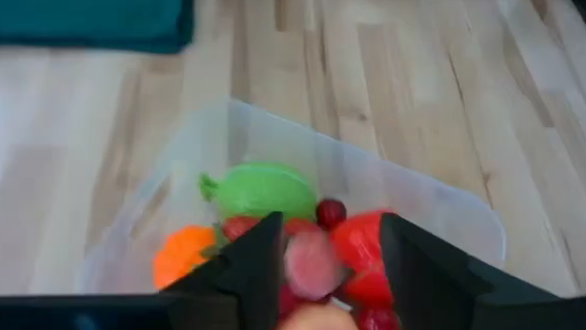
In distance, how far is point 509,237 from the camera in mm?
261

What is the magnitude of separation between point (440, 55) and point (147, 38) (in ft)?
0.981

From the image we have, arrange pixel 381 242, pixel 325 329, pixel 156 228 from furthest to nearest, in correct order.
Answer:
pixel 156 228, pixel 325 329, pixel 381 242

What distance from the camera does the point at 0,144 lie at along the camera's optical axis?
0.282 meters

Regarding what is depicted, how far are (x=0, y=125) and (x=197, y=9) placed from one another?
0.213 meters

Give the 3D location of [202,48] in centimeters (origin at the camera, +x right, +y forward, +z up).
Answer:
(-9.1, 34.0, 11.8)

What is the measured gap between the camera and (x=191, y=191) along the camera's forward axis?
0.270 m

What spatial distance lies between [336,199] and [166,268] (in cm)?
13.5

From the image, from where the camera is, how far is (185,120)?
0.986 feet

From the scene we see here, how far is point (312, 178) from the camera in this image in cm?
28.0

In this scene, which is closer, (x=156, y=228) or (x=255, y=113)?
(x=156, y=228)

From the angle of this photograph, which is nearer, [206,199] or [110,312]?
[110,312]

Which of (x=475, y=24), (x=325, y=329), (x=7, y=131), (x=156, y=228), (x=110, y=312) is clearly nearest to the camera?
(x=110, y=312)

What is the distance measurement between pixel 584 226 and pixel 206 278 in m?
0.331

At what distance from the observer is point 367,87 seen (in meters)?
0.325

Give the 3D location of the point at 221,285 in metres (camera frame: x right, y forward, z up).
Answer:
(-0.013, 0.061, -0.022)

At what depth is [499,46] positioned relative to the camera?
35.9 cm

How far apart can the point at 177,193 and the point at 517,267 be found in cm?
27.2

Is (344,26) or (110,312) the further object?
(344,26)

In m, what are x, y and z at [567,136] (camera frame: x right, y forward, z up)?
(0.262, 0.308, 0.028)

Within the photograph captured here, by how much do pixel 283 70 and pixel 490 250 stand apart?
241 millimetres

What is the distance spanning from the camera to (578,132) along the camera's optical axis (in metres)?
0.310

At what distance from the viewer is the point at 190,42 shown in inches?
13.47
